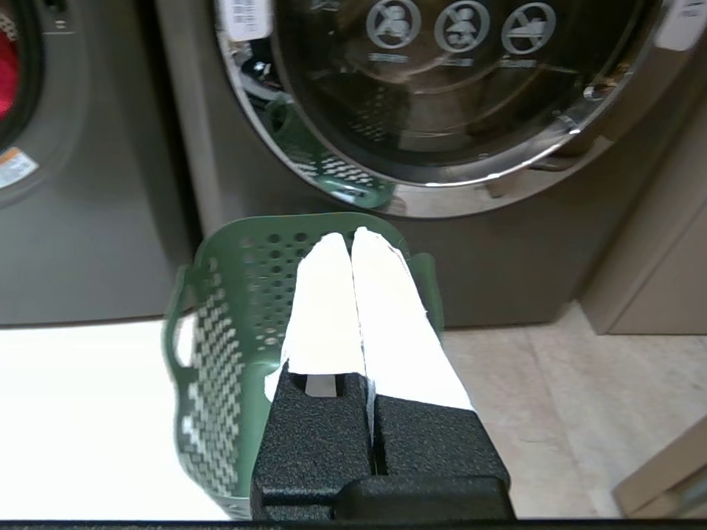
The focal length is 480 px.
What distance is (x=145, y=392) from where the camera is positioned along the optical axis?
2.573 feet

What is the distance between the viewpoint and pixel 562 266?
833mm

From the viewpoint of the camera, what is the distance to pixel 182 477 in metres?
0.69

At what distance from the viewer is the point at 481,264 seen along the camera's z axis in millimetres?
803

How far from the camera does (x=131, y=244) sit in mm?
743

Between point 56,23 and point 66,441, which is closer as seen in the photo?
point 56,23

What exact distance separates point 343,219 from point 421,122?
0.17 metres

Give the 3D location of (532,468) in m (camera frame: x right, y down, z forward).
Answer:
(0.274, 0.314, 0.761)

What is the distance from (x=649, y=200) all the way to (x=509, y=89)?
1.176ft

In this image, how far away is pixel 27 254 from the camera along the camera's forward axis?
72.3 centimetres

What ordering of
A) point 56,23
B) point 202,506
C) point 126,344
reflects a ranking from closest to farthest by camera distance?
point 56,23 < point 202,506 < point 126,344

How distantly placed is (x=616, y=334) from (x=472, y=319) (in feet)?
0.93

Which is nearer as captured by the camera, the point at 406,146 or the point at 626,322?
the point at 406,146

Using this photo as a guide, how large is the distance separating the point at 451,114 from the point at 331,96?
0.15 metres

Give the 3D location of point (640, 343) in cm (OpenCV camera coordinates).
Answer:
(53.6, 14.7, 94.5)

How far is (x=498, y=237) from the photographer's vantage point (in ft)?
2.49

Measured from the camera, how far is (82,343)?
2.744 feet

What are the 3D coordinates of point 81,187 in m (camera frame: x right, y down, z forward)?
(-0.392, -0.113, 0.655)

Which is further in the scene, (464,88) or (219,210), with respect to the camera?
(219,210)

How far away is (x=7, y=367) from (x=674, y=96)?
1.09 meters

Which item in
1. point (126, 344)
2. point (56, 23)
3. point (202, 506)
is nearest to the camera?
point (56, 23)

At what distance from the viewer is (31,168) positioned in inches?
25.49

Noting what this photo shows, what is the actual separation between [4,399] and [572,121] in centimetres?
95.6
